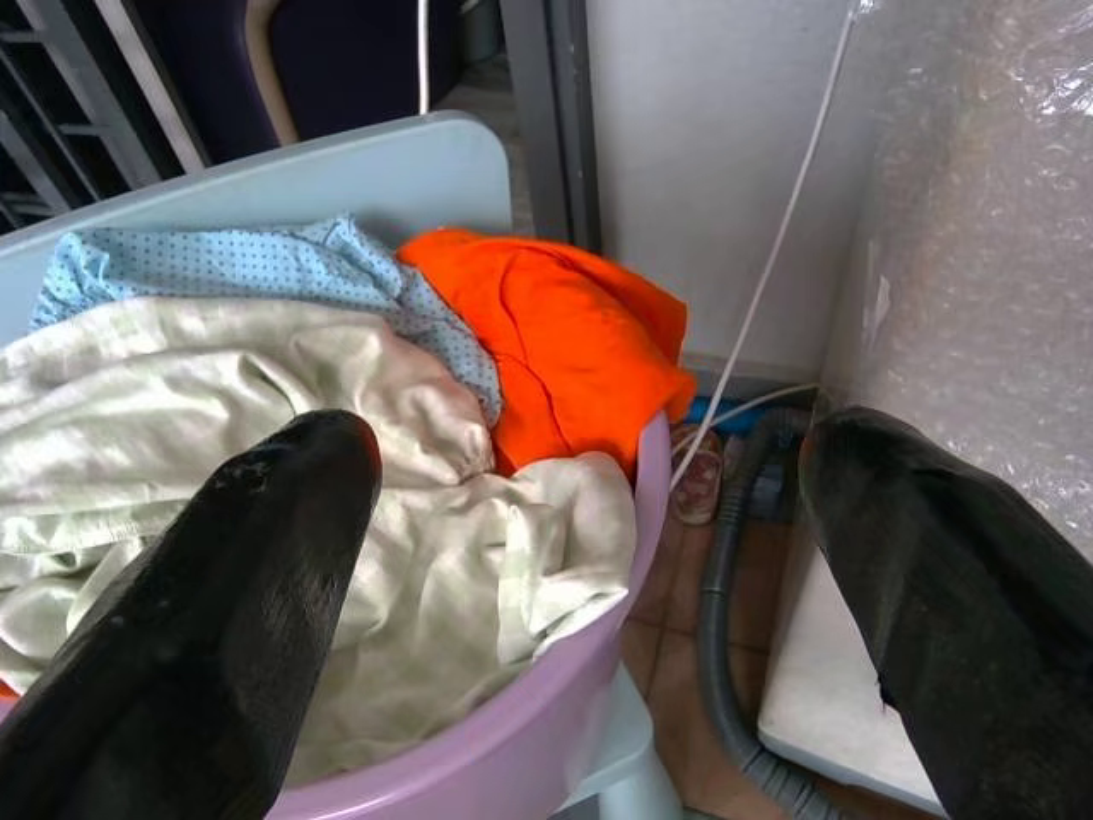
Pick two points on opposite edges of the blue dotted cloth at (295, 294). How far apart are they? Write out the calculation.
Real span ≈ 23.1 cm
Edge pixels: (59, 245), (470, 331)
Span in the image = sqrt((470 - 59)^2 + (331 - 245)^2) = 420 px
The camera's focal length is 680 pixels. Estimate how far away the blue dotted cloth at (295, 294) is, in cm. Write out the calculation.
Depth = focal length * real span / span in the image = 680 * 23.1 / 420 = 37.4 cm
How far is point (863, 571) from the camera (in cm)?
8.6
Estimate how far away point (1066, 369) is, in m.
0.257
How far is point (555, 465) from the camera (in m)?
0.325
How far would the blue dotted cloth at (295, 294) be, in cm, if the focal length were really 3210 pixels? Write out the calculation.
Depth = focal length * real span / span in the image = 3210 * 23.1 / 420 = 176.6 cm
